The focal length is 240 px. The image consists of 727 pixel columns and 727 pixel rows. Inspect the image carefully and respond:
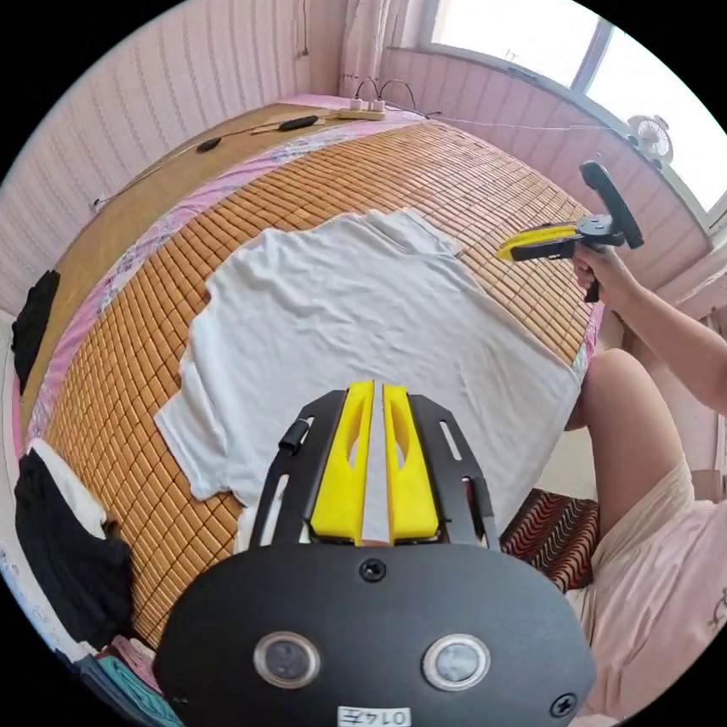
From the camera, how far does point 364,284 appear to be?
0.38m

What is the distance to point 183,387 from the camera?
32.9 cm

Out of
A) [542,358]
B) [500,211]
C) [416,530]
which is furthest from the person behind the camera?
[500,211]

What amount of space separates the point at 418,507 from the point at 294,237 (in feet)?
1.56

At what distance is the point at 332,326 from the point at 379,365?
94 mm

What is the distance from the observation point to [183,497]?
0.27 metres

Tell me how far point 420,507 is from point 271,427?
0.946 ft

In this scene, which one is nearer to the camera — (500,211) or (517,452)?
(517,452)

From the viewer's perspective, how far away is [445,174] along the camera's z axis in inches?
20.79

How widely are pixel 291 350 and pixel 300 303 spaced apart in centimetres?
8.3

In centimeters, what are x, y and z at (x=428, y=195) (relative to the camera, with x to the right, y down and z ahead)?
(14.6, -40.4, 48.4)

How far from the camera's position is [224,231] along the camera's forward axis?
1.469 ft

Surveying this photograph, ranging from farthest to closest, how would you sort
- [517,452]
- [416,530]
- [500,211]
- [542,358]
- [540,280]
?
[500,211]
[540,280]
[542,358]
[517,452]
[416,530]

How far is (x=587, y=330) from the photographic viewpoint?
367mm

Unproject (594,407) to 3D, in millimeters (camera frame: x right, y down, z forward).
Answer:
(474, 82, 342)

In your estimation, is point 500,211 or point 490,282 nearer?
point 490,282

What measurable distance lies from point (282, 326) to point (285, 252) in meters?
0.15

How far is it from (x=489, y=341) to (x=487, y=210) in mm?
385

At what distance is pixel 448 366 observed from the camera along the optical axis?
334 millimetres

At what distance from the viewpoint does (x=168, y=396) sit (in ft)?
1.07

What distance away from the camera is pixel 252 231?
441 mm

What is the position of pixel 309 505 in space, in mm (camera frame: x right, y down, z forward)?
(-17, 42, 63)

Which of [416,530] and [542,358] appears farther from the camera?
[542,358]
